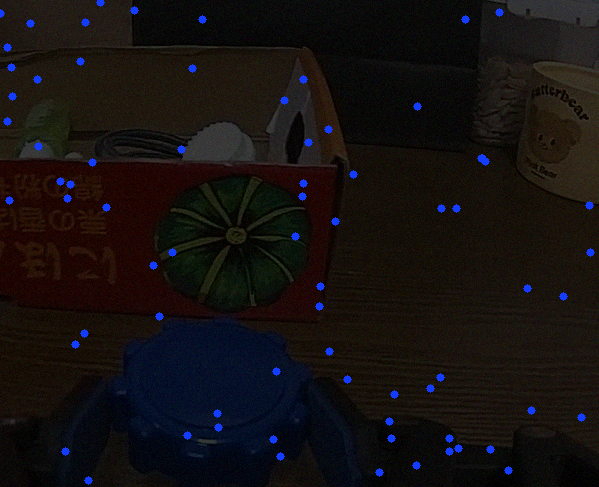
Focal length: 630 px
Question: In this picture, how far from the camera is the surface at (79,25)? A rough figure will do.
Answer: 0.47 meters

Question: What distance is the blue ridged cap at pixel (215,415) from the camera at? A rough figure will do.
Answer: 0.13 meters

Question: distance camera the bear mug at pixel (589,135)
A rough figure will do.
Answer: 0.38 meters

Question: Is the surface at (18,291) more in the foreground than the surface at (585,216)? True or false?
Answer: True

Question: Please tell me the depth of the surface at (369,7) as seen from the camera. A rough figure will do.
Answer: 0.43 meters

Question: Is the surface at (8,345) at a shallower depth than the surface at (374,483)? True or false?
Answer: False

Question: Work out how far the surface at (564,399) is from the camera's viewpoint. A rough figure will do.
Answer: 0.23 meters

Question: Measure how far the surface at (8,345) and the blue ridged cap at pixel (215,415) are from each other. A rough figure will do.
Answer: 0.14 meters

